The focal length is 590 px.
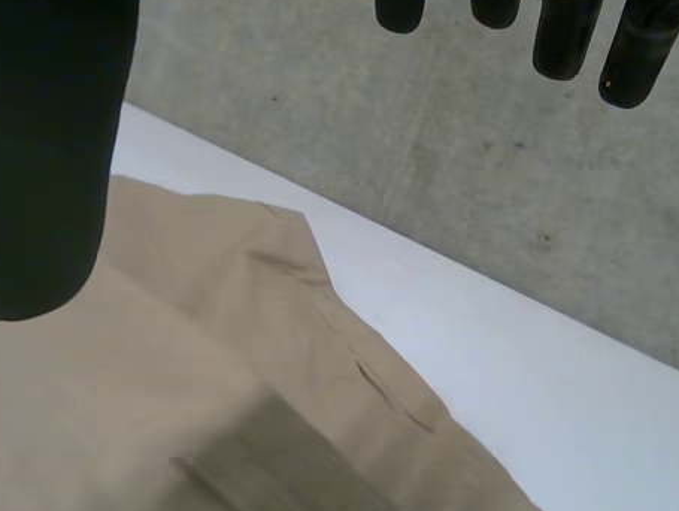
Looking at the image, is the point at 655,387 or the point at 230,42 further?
the point at 230,42

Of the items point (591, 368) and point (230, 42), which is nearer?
point (591, 368)

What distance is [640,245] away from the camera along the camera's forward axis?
657 millimetres

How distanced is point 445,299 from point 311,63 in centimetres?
38.3

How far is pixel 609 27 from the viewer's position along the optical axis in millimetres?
622

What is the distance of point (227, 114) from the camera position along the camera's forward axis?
2.893 feet

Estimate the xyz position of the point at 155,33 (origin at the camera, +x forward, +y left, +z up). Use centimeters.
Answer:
(91.2, 28.2, 34.2)

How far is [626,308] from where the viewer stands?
680mm

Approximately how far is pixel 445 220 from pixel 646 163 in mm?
249

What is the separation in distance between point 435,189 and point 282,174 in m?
0.231

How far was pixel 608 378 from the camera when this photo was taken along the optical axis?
0.597m

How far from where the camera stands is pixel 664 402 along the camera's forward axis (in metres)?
0.589

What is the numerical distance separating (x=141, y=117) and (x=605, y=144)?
0.667 m

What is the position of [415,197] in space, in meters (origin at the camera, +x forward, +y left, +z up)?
(0.773, -0.101, 0.076)

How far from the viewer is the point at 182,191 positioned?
0.672 m

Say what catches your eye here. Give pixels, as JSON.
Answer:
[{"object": "shorts", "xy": [132, 407]}]

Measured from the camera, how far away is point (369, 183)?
0.800m
